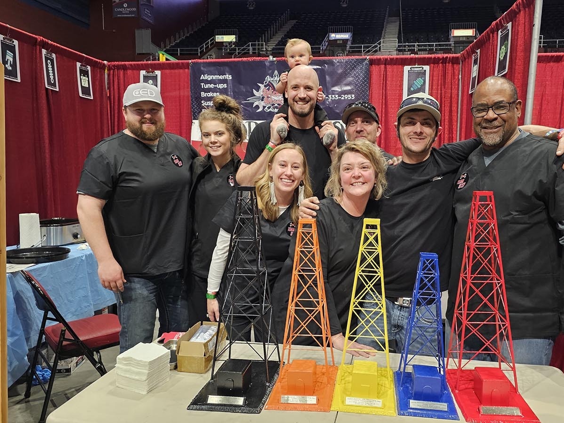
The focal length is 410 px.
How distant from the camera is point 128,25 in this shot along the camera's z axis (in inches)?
356

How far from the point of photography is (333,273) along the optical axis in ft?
5.47

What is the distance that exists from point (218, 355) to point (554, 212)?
134 cm

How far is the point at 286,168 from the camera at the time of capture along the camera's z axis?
5.99 ft

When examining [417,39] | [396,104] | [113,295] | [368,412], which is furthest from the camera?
[417,39]

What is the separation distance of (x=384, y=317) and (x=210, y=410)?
0.58 metres

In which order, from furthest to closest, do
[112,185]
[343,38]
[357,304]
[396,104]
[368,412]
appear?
1. [343,38]
2. [396,104]
3. [112,185]
4. [357,304]
5. [368,412]

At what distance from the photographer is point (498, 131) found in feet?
5.14

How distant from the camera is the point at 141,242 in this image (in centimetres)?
216

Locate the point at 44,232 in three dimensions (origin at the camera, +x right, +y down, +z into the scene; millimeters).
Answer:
(-2052, 184, 3728)

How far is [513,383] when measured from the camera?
1.25 m

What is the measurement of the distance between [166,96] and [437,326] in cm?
481

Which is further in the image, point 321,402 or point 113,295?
point 113,295

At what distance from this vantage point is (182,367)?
1460 mm

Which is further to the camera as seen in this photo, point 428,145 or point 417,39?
point 417,39

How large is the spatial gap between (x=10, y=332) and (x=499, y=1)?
16608mm

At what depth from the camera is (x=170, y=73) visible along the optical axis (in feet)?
16.9

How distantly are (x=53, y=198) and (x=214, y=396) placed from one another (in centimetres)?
408

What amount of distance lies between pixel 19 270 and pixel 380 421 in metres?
2.70

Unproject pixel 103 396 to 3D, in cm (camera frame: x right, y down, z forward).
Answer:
(-55, 57, 131)

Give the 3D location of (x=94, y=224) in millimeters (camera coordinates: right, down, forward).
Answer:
(-917, 63, 2090)

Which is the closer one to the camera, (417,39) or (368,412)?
(368,412)

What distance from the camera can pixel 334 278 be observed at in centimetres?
167
